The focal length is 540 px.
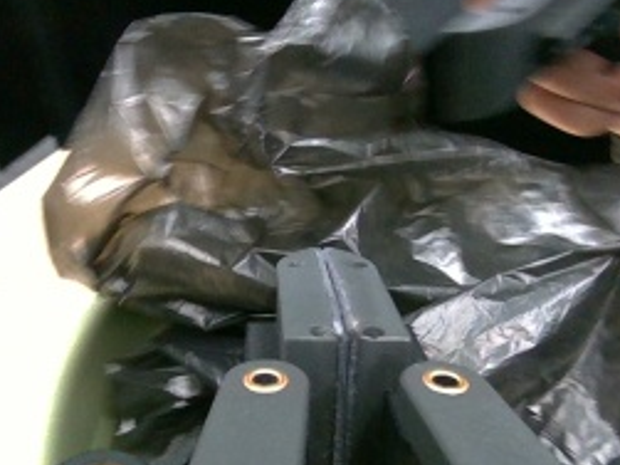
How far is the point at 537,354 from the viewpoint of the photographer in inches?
4.94

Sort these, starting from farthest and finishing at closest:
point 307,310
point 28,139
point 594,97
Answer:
point 28,139 → point 594,97 → point 307,310

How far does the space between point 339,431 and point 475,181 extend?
0.105 metres

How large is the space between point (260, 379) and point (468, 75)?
90mm

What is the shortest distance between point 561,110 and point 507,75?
0.369ft

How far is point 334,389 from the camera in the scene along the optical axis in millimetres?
80

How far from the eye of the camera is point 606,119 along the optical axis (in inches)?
8.72

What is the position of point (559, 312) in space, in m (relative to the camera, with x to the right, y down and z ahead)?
(0.059, 0.019, 0.130)

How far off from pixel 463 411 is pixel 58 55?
1688mm

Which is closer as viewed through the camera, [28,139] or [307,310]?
[307,310]

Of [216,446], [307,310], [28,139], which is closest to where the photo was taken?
[216,446]

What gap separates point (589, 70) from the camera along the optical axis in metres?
0.200

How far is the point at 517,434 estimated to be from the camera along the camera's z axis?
6.1 cm

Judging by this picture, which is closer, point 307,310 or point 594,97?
point 307,310

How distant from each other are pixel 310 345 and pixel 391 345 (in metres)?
0.012

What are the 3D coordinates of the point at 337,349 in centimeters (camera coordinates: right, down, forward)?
(0.4, 1.8, 8.0)

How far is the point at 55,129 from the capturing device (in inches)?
62.61

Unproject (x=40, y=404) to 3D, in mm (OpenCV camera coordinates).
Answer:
(-187, 119, 353)

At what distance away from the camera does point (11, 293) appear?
0.440 meters

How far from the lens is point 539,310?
13.0 cm

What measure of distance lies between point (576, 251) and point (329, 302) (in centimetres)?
8.3

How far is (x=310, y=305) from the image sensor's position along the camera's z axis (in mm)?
90

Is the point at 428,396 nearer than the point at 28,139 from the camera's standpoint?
Yes
